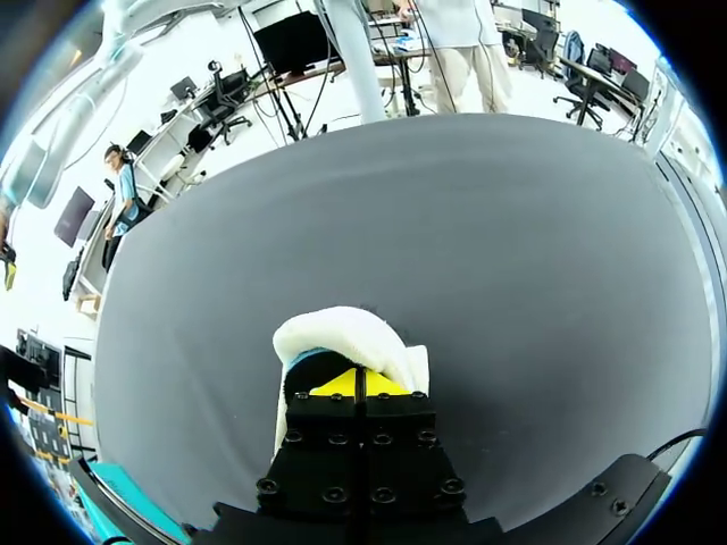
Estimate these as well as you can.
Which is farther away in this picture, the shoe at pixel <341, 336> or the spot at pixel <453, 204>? the spot at pixel <453, 204>
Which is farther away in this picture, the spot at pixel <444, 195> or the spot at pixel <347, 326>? the spot at pixel <444, 195>
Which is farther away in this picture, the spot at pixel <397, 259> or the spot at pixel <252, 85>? the spot at pixel <252, 85>
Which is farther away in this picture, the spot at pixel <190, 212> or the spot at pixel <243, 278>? the spot at pixel <190, 212>
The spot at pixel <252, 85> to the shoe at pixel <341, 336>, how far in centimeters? 449.6 centimeters
